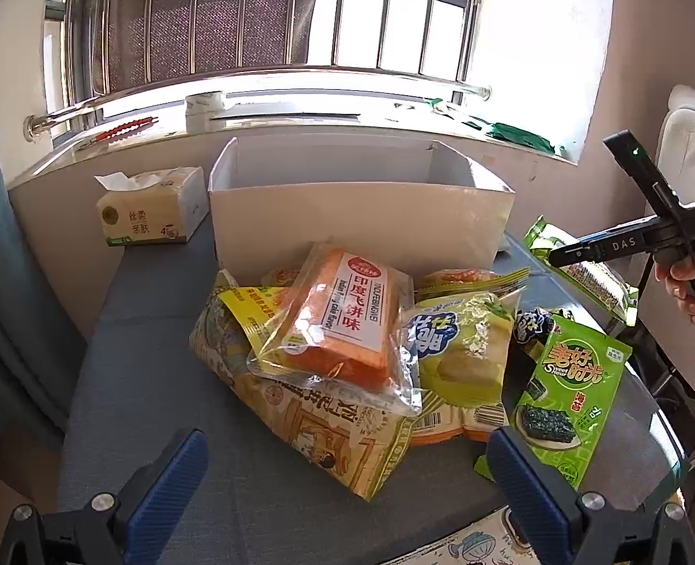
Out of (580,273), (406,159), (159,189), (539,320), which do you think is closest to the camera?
(580,273)

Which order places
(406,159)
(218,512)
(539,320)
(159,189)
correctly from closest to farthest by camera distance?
(218,512), (539,320), (159,189), (406,159)

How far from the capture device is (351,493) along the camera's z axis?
0.181 m

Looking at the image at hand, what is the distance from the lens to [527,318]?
0.263 metres

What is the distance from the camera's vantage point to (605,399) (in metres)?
0.181

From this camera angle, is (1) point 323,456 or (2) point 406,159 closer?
(1) point 323,456

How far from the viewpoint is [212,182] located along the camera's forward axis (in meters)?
0.263

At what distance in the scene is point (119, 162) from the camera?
0.420m

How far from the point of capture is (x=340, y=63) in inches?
31.67

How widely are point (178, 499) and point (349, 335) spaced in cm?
12.0

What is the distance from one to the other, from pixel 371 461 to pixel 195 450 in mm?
105

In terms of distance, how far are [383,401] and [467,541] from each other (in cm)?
10.8

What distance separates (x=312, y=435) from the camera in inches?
6.56

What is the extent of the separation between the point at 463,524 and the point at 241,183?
454 mm

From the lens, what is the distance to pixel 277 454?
199 millimetres

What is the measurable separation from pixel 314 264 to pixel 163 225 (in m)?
0.261

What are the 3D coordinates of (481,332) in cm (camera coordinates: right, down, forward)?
(7.8, 2.7, 18.4)

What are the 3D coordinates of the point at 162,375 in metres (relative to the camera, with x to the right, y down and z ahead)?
(-0.152, 0.071, 0.239)

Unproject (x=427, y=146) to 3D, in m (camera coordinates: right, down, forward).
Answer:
(0.116, -0.204, 0.465)

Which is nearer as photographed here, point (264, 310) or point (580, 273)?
point (264, 310)

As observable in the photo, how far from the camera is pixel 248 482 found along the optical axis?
0.180 metres

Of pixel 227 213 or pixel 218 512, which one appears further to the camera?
pixel 227 213

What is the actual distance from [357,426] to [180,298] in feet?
0.797
